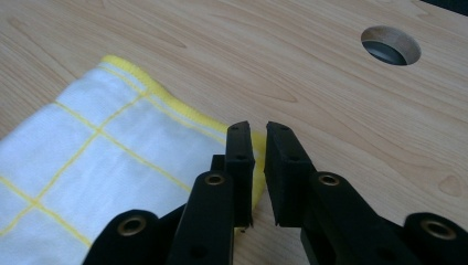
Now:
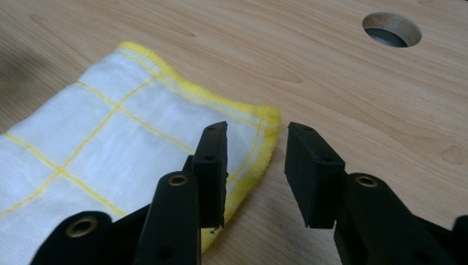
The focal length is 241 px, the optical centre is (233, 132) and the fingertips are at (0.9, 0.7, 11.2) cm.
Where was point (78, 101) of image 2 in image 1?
[55, 124]
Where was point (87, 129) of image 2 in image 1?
[65, 156]
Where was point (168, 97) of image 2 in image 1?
[154, 119]
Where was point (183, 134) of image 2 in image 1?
[170, 162]
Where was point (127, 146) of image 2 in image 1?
[108, 175]
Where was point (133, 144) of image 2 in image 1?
[114, 173]
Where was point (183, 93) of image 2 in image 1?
[171, 113]
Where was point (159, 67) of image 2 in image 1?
[145, 85]
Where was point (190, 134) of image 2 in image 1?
[177, 162]
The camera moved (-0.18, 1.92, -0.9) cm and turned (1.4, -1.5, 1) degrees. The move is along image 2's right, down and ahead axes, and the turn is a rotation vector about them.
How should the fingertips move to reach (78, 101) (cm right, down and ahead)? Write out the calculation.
Same point in image 1: (55, 124)
Lens distortion: small
With the camera's turn undone = (55, 124) rotated by (-1.4, 1.5, -1) degrees = (65, 133)
Parallax in y = 133 - 101 = 32 px
Pixels from centre = 133 - 132 = 1 px
Depth = (focal length · move down - pixels from centre · move ahead) / parallax = (241 · 1.92 - 1 · (-0.9)) / 32 = (462.72 - (-0.9)) / 32 = 463.62 / 32 = 14.5 cm
Right of the camera = (x - centre x) · depth / focal length = (78 - 233) · 14.5 / 241 = -9.3 cm
Down from the camera = (y - centre y) · depth / focal length = (101 - 132) · 14.5 / 241 = -1.9 cm
From the fingertips = (right, down, depth) - fingertips = (-9.3, -1.9, 14.5) - (0.9, 0.7, 11.2) = (-10.2, -2.6, 3.3) cm
Is that point where the fingertips would close? no
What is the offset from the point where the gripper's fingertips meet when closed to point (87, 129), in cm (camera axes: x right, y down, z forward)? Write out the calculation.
Same point in image 1: (65, 156)
Lens distortion: small
With the camera's turn undone = (65, 156) rotated by (-1.4, 1.5, -1) degrees = (74, 164)
Parallax in y = 164 - 129 = 35 px
Pixels from centre = 164 - 132 = 32 px
Depth = (focal length · move down - pixels from centre · move ahead) / parallax = (241 · 1.92 - 32 · (-0.9)) / 35 = (462.72 - (-28.8)) / 35 = 491.52 / 35 = 14.0 cm
Right of the camera = (x - centre x) · depth / focal length = (87 - 233) · 14.0 / 241 = -8.5 cm
Down from the camera = (y - centre y) · depth / focal length = (129 - 132) · 14.0 / 241 = -0.2 cm
From the fingertips = (right, down, depth) - fingertips = (-8.5, -0.2, 14.0) - (0.9, 0.7, 11.2) = (-9.4, -0.9, 2.8) cm
Is that point where the fingertips would close? no
